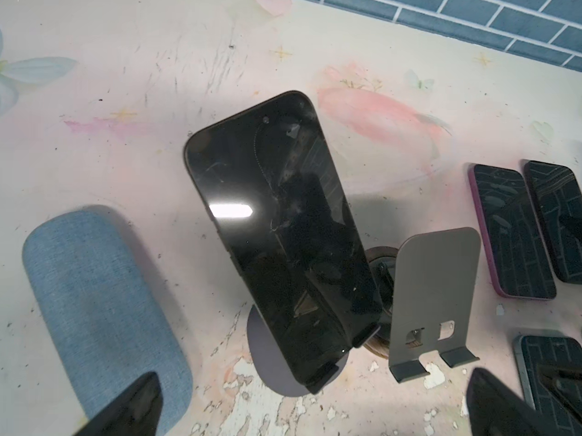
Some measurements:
Direction to move the gripper sideways, away from the grey stand located at (436, 265): left.
In this photo, the way the blue fabric case located at (104, 315) must go, left or right, to reach the grey stand located at (436, 265) is right.
To place the blue fabric case located at (104, 315) at the black phone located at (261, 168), the robot would have to move it horizontally to the right in the image.
Toward the grey stand located at (436, 265), the black phone must move in the image in this vertical direction: down.
